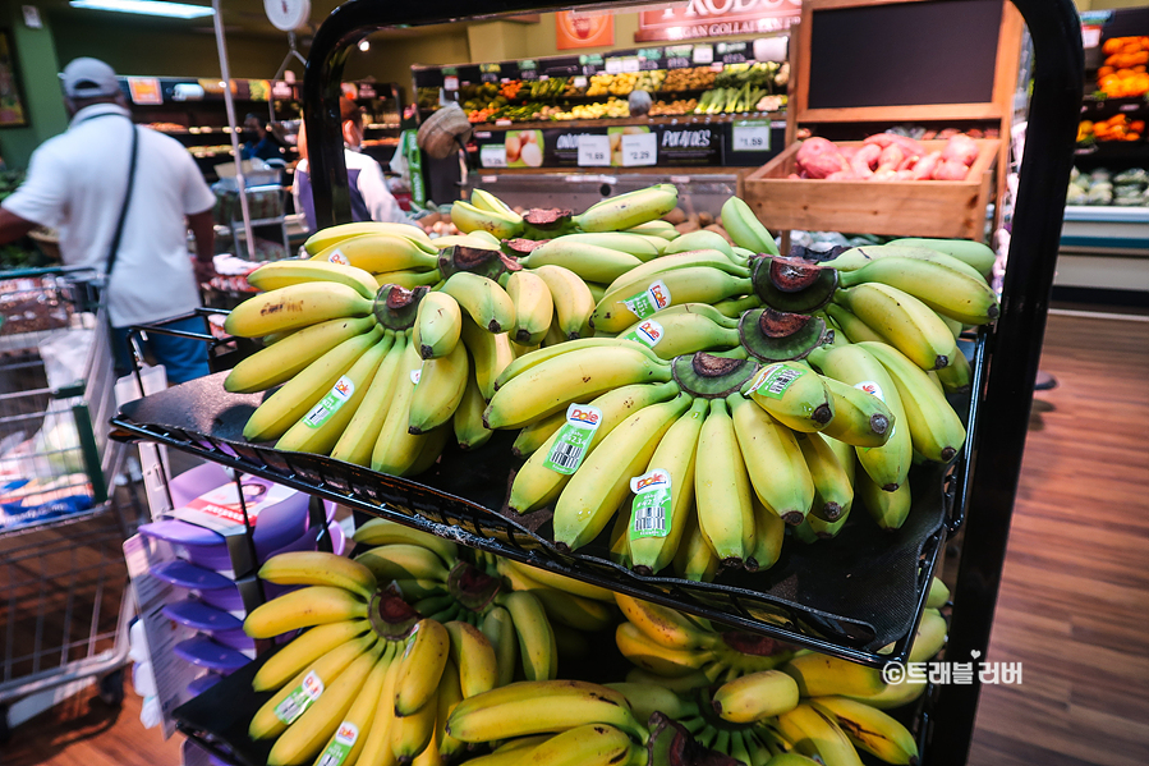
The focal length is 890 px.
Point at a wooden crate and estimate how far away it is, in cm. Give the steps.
Position in the image: (874, 200)
Edge pixels: (744, 197), (989, 200)
Apparent span = sqrt((989 - 744)**2 + (200 - 197)**2) = 245 px
Actual span ~ 59.3 cm
Distance from the camera = focal length * actual span / apparent span = 890 * 59.3 / 245 = 215.4 cm
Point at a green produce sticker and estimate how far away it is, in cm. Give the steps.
Position in the image: (574, 439)
Edge pixels: (556, 472), (589, 406)
Apparent span = sqrt((589 - 556)**2 + (472 - 406)**2) = 74 px
Actual span ~ 6.9 cm
Distance from the camera = focal length * actual span / apparent span = 890 * 6.9 / 74 = 83.0 cm
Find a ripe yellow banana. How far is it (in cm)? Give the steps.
Position in the image: (724, 489)
Edge pixels: (713, 399), (731, 565)
Apparent span = sqrt((731 - 713)**2 + (565 - 399)**2) = 167 px
Actual span ~ 14.5 cm
Distance from the camera = focal length * actual span / apparent span = 890 * 14.5 / 167 = 77.3 cm
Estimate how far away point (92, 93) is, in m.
2.176
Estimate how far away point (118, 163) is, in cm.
215.8
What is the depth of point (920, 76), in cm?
234.1
